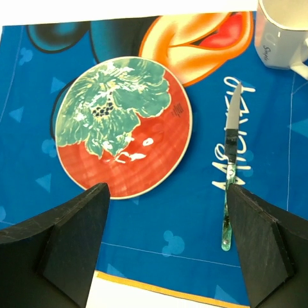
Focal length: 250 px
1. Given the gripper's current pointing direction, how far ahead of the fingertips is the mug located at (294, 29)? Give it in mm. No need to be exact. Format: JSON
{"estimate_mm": 177}
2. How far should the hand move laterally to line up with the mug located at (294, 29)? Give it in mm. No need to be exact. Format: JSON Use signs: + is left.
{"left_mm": -127}
